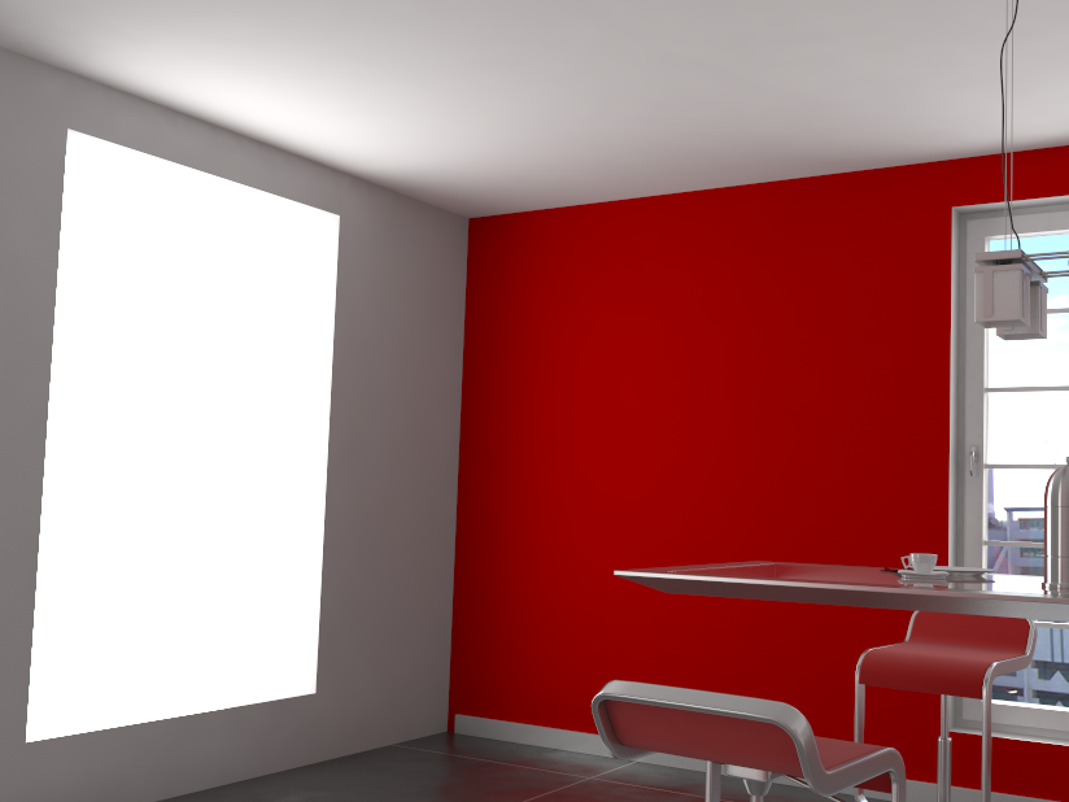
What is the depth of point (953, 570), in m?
2.904
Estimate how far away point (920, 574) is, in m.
2.722
